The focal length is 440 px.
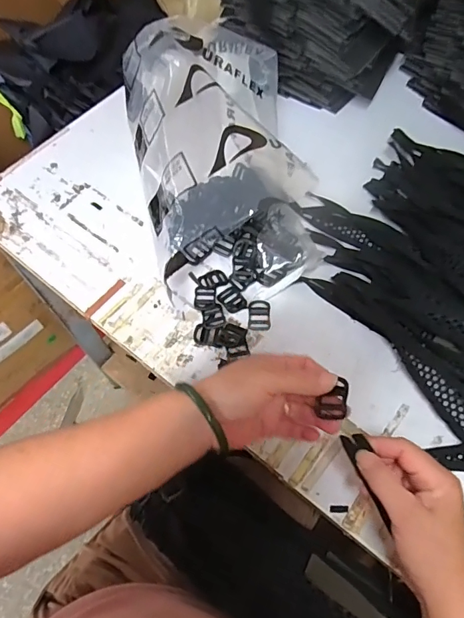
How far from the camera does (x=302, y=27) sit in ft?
1.979

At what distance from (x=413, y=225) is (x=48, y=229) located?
47.7 centimetres

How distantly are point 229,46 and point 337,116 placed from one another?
21.6cm

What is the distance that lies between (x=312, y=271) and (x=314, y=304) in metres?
0.045

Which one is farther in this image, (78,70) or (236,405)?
(78,70)

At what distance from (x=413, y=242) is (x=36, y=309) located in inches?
32.69

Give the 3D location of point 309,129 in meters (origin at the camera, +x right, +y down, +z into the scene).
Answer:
(0.118, -0.273, 0.675)

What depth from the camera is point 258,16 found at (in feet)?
2.024

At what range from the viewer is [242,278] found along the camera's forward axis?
55.1 centimetres

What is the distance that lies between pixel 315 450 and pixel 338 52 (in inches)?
20.71

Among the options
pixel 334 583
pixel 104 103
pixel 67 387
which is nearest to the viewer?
pixel 334 583

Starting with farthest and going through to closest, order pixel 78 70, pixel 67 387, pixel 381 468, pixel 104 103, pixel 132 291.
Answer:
1. pixel 67 387
2. pixel 78 70
3. pixel 104 103
4. pixel 132 291
5. pixel 381 468

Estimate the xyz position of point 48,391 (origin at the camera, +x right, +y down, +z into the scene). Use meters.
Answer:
(-0.511, 0.228, 1.230)

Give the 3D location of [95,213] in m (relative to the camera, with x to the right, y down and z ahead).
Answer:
(-0.187, -0.131, 0.607)

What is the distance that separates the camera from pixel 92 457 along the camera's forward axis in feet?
1.079

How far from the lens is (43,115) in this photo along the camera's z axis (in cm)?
88.3

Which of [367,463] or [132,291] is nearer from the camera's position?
[367,463]

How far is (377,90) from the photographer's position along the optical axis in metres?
0.725

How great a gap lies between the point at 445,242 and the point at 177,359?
34.6cm

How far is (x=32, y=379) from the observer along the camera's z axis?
3.904 feet

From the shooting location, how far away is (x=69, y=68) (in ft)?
2.801

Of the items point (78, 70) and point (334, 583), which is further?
point (78, 70)

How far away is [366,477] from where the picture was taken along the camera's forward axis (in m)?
0.360
